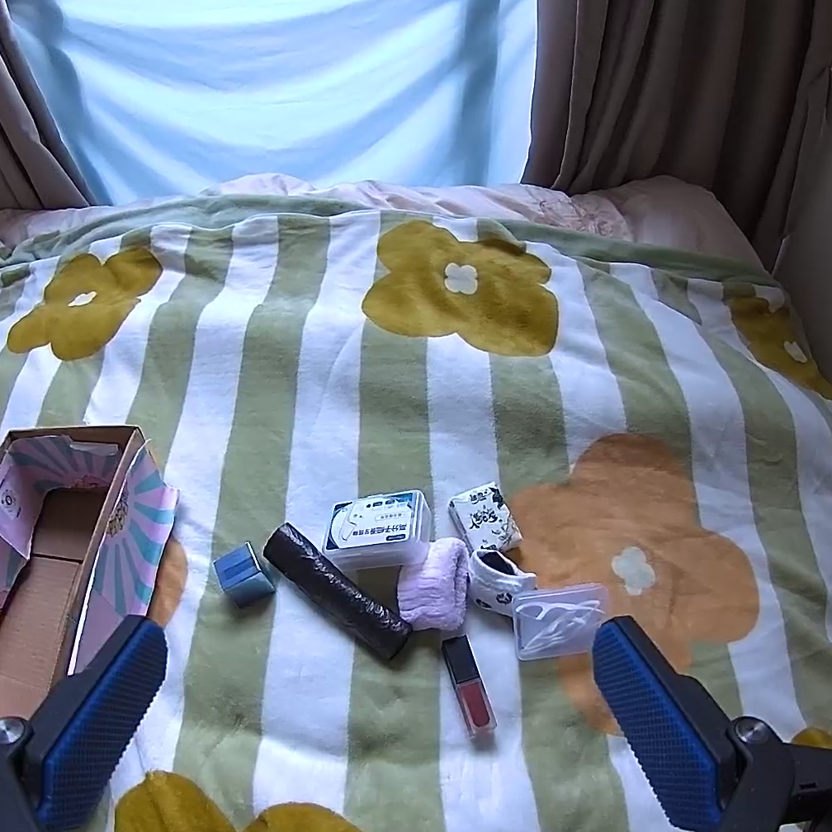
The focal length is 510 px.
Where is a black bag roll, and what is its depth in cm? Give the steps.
Location: (291, 553)
Opposite edges: (270, 537), (400, 647)
Size in the image = √((400 - 270)² + (647 - 537)²) = 170 px
Real size ≈ 13.5 cm
Depth = focal length × real size / size in the image = 510 × 13.5 / 170 = 40.5 cm
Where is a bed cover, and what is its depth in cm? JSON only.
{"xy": [300, 817], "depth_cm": 28.4}
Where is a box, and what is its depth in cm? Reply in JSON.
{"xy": [67, 523], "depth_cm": 43.5}
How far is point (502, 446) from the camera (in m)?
0.47
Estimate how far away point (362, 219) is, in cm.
65.1
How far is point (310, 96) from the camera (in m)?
0.82
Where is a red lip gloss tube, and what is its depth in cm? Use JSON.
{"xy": [475, 706], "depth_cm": 32.7}
